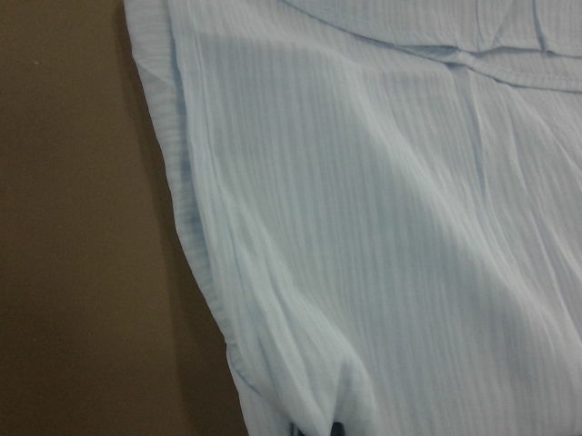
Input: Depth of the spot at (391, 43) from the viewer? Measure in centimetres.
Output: The depth is 22.5 centimetres.
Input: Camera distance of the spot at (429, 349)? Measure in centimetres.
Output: Approximately 18.8 centimetres.
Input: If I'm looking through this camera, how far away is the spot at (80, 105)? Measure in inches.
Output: The spot at (80, 105) sits about 7.3 inches away.
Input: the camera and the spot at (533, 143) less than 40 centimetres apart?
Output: Yes.
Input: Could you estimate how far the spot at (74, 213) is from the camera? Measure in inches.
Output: That's 6.9 inches.
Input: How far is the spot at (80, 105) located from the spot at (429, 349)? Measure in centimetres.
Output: Close to 18.9 centimetres.
